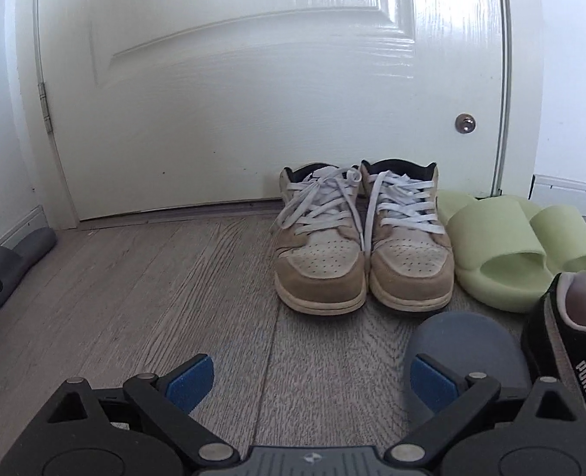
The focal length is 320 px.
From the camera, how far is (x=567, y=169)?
0.421 meters

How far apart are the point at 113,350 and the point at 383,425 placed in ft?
0.865

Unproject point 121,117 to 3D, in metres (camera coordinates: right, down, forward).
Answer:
(-0.292, -0.214, 0.478)

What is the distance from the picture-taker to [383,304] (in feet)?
1.000

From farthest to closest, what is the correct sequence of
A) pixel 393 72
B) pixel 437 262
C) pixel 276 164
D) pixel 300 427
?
pixel 276 164 > pixel 393 72 > pixel 437 262 > pixel 300 427

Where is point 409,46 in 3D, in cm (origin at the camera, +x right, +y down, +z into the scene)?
(15.5, -27.6, 38.3)

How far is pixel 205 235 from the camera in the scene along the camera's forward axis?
0.474 metres

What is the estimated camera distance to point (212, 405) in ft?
0.727

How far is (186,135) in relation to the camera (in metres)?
0.487

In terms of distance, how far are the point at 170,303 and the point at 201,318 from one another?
0.052 meters

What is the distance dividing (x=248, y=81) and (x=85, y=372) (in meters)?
0.423

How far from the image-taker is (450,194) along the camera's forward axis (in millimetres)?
451

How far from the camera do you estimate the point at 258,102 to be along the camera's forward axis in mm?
453

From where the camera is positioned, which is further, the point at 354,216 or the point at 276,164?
the point at 276,164

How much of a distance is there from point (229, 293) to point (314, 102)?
0.952ft

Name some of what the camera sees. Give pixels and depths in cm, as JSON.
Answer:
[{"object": "white door", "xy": [268, 86], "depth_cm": 44.0}]

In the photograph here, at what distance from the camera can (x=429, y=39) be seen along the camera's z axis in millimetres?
372

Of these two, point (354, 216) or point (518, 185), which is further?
point (518, 185)
